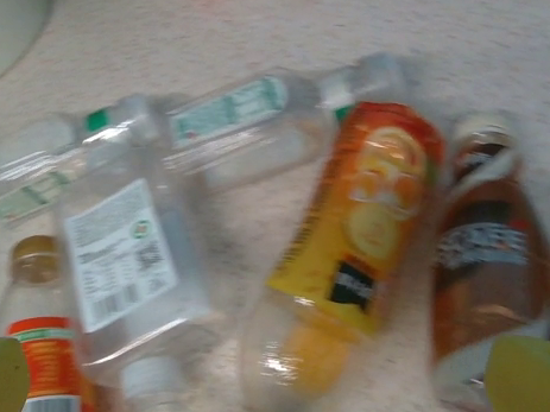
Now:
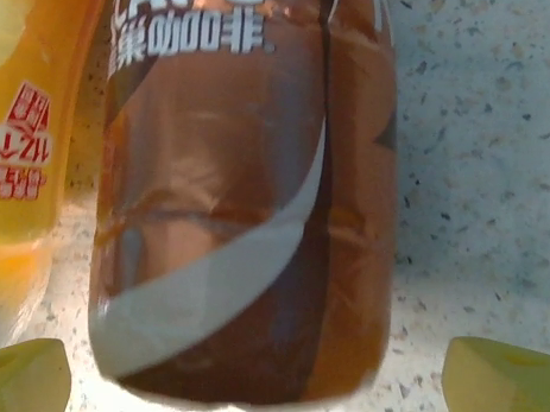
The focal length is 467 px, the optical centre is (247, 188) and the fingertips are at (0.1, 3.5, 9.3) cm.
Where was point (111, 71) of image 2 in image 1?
[454, 264]
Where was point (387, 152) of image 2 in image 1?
out of view
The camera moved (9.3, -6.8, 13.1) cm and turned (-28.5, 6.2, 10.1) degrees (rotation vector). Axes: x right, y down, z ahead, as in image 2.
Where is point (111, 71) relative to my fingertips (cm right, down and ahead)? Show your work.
Match in image 1: (454, 264)
Lens distortion: small
With the camera's turn undone = (454, 264) rotated by (28.5, -6.2, -10.1) degrees = (395, -8)
Disparity in x = 395 - 111 = 284 px
Pixels from centre = 395 - 247 = 148 px
Depth = (focal length × move right - pixels from centre × move ahead) / disparity = (467 × 9.3 - 148 × 13.1) / 284 = (4343.1 - 1938.8) / 284 = 2404.3 / 284 = 8.5 cm
Right of the camera = (x - centre x) × depth / focal length = (111 - 247) × 8.5 / 467 = -2.5 cm
Down from the camera = (y - centre y) × depth / focal length = (71 - 188) × 8.5 / 467 = -2.1 cm
Offset = (right, down, depth) - fingertips = (-2.5, -2.1, 8.5) - (0.1, 3.5, 9.3) = (-2.6, -5.6, -0.8) cm
Between the fingers? no
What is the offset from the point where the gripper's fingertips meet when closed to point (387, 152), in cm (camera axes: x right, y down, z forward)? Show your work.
Match in image 1: out of view, so can't triangulate
Depth ≈ 7.8 cm
Right of the camera = (x - centre x) × depth / focal length = (387 - 247) × 7.8 / 467 = 2.3 cm
Down from the camera = (y - centre y) × depth / focal length = (152 - 188) × 7.8 / 467 = -0.6 cm
Offset = (right, down, depth) - fingertips = (2.3, -0.6, 7.8) - (0.1, 3.5, 9.3) = (2.2, -4.1, -1.5) cm
Between the fingers? no
